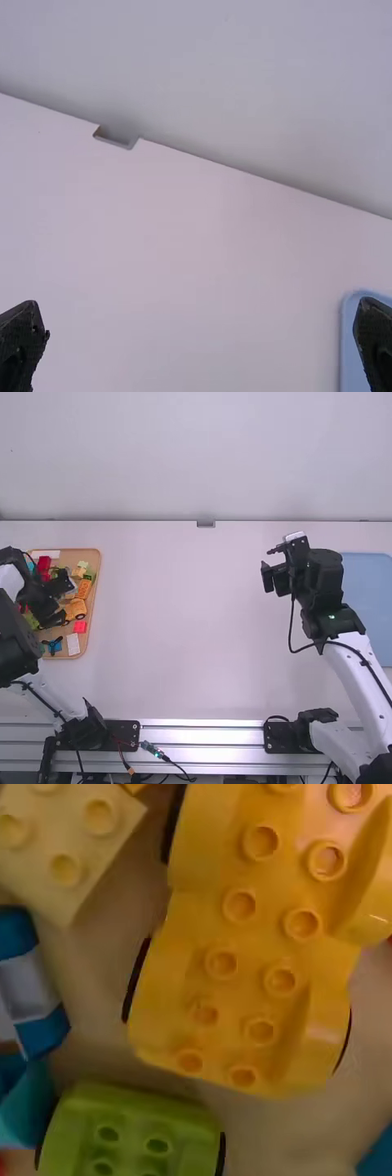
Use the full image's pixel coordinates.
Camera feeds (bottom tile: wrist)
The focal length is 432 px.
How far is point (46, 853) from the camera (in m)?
0.111
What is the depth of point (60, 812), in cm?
10.6
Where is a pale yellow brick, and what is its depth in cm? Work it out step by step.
Pixel: (58, 824)
Opposite edges: (0, 792), (110, 867)
Span in the image = √((110 − 0)² + (867 − 792)²) = 133 px
True span ≈ 3.3 cm
Distance from the camera = focal length × true span ÷ span in the image = 432 × 3.3 ÷ 133 = 10.7 cm
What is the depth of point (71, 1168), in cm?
13.6
